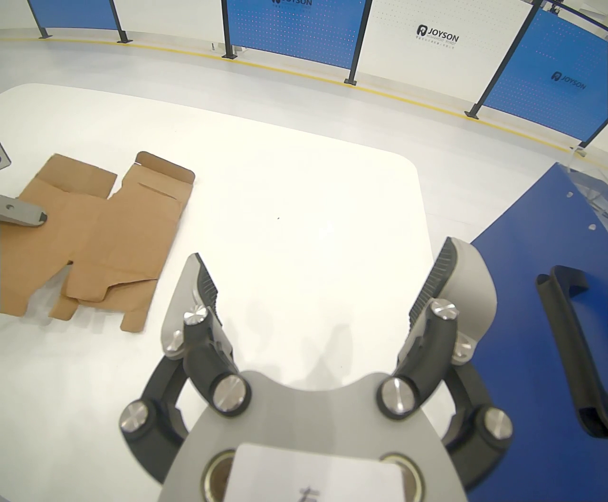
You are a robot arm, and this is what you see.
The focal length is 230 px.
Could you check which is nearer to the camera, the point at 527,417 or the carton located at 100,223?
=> Looks like the point at 527,417.
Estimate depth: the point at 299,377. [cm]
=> Approximately 21.6 cm.
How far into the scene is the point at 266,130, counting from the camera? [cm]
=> Roughly 46.9 cm from the viewpoint.
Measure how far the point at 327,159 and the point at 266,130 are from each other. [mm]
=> Straight line: 148 mm.
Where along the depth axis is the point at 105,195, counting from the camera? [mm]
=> Depth: 307 mm.
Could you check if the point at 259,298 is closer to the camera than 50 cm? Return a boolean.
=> true
